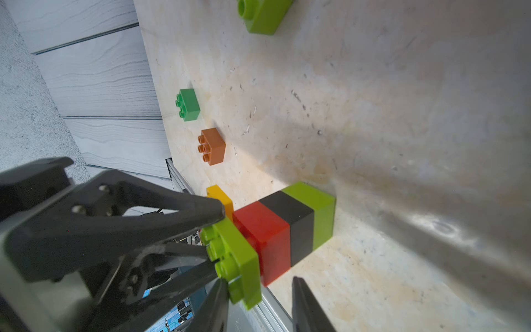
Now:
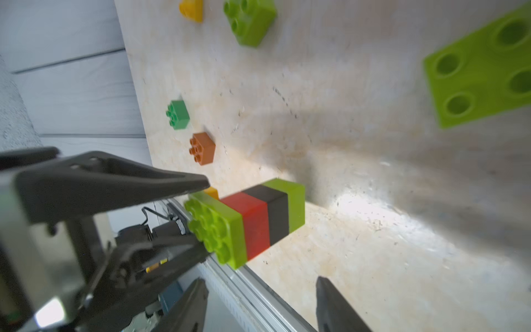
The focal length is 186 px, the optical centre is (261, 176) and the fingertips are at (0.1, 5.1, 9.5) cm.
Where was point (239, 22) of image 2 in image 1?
[247, 2]
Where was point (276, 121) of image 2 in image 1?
[293, 133]
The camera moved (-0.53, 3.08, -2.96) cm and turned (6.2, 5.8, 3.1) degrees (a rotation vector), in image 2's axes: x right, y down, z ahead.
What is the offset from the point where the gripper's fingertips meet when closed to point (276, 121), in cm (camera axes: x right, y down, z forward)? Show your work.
Same point in image 1: (293, 133)
Lens distortion: small
With the camera's turn undone = (293, 133) rotated by (-6.2, -5.8, -3.1) degrees = (272, 153)
Disparity in y = 153 - 121 = 32 px
Pixels from centre = 153 - 176 = -23 px
Depth = (focal length * move down - pixels from centre * move ahead) / disparity = (186 * 3.08 - (-23) * (-2.96)) / 32 = (572.88 - 68.08) / 32 = 504.8 / 32 = 15.8 cm
Right of the camera ~ 1.3 cm
Down from the camera ~ -4.3 cm
From the fingertips = (right, down, depth) - fingertips = (1.3, -4.3, 15.8) - (0.1, 5.1, 9.5) = (1.2, -9.4, 6.3) cm
Would closing now pinch that exact spot? no
